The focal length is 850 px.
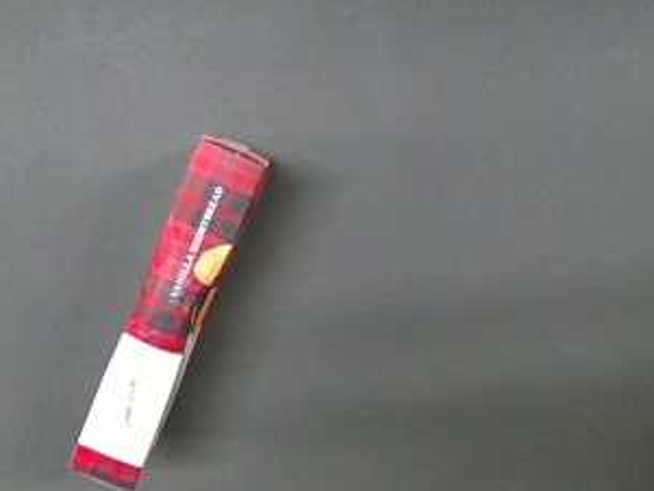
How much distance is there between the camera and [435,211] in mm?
563

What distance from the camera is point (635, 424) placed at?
0.585 metres

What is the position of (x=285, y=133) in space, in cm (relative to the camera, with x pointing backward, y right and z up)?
(-55.3, -2.8, 7.3)

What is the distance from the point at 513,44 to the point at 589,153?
86mm

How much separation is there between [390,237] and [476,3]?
0.526 feet

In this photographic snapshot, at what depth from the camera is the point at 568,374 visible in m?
0.578

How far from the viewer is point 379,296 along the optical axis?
0.566 metres

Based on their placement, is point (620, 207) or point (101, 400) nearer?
point (101, 400)

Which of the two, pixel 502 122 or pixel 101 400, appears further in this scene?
pixel 502 122

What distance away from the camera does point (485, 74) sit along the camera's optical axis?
556 mm

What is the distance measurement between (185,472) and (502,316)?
23.9cm

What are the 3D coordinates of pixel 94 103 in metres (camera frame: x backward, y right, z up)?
(-0.546, -0.154, 0.094)

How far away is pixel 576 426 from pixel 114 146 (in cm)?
36.2

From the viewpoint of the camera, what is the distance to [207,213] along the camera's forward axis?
1.589ft

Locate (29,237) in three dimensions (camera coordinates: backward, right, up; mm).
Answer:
(-552, -201, 5)

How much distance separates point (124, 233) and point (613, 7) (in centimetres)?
34.9

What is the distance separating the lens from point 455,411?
57.8 cm

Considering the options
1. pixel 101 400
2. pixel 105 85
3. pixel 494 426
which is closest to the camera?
pixel 101 400

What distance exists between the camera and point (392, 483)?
22.92 inches

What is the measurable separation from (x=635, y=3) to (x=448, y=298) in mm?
223

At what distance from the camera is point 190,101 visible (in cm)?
54.8

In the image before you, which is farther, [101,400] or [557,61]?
[557,61]

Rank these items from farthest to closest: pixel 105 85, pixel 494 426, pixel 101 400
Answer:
pixel 494 426 → pixel 105 85 → pixel 101 400
